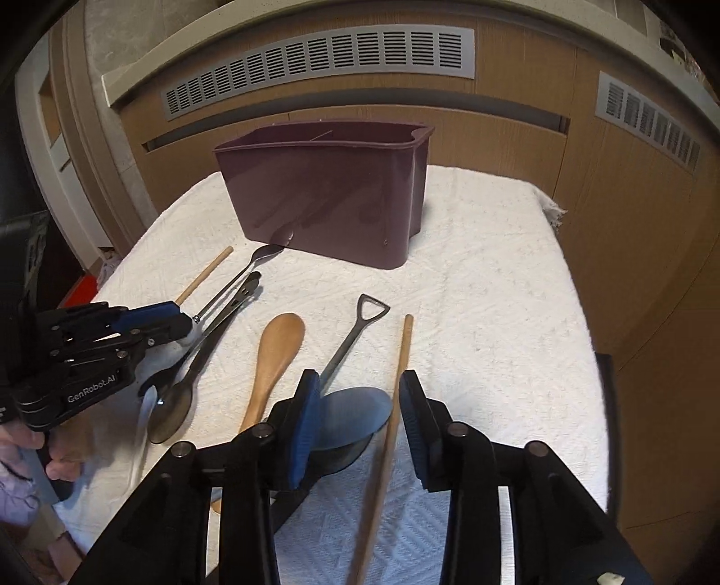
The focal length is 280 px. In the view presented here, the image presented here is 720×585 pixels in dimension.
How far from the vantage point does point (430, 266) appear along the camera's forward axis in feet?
0.737

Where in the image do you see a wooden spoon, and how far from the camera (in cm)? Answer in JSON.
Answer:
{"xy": [272, 360], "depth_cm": 17.2}

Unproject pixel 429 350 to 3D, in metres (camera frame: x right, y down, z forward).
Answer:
(0.046, 0.029, 0.173)

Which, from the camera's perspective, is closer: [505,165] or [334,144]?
[334,144]

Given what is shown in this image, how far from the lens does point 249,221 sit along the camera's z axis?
0.824 feet

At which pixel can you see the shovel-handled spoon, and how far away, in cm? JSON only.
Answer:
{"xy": [344, 347], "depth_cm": 18.0}

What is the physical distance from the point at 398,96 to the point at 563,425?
430 millimetres

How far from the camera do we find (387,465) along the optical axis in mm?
129

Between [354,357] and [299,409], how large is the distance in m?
0.087

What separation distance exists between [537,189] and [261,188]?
386mm

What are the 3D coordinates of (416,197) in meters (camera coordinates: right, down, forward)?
(0.046, -0.087, 0.207)

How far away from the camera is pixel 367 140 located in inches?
8.40

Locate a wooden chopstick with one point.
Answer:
(396, 392)

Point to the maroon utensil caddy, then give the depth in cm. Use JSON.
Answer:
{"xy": [329, 198], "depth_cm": 19.1}

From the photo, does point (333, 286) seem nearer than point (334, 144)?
No

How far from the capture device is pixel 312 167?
0.174m

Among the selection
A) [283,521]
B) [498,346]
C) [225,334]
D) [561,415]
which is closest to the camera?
[283,521]

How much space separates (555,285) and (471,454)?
0.673 ft

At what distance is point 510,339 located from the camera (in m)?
0.172

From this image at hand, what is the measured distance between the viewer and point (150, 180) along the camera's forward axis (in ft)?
1.738

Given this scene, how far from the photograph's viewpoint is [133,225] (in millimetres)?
547
